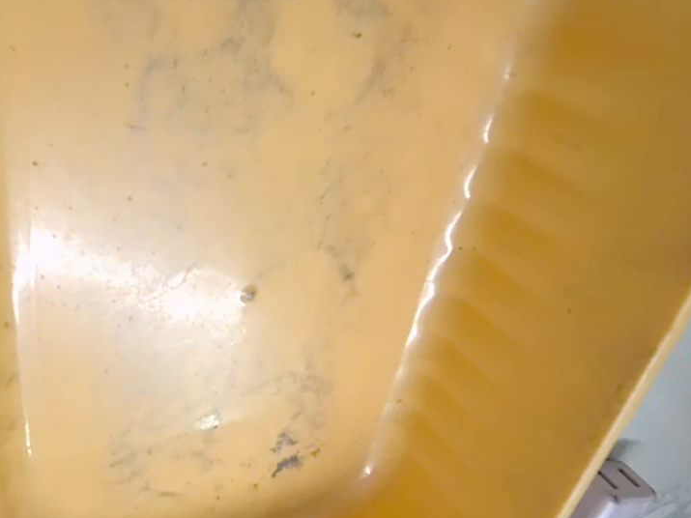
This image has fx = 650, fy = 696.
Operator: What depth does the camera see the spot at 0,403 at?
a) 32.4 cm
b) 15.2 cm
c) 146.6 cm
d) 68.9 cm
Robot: b) 15.2 cm
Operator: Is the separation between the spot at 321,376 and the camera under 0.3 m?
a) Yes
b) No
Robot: a) Yes
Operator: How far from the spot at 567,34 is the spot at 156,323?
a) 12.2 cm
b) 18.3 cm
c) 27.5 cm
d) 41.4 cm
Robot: a) 12.2 cm
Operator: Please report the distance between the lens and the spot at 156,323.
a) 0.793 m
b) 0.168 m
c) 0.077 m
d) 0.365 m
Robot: b) 0.168 m
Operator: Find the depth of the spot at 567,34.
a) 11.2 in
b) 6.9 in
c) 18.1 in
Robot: b) 6.9 in
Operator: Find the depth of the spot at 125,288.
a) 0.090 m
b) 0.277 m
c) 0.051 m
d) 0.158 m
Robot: d) 0.158 m
